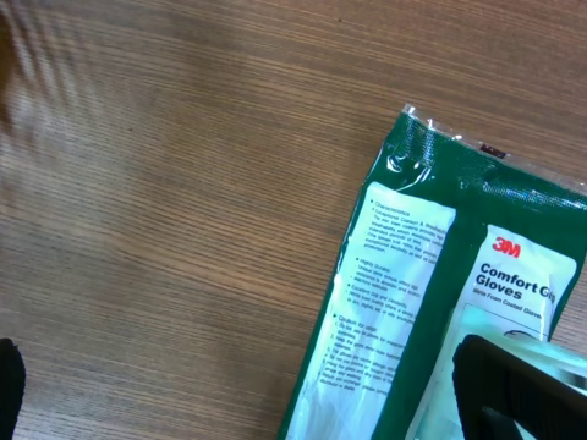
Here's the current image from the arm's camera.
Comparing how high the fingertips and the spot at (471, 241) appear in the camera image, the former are lower.
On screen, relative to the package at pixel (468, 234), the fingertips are lower.
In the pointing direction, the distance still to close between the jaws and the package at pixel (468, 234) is 12.6 cm.
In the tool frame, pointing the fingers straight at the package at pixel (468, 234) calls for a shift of 12.5 cm to the right and 3.2 cm down.
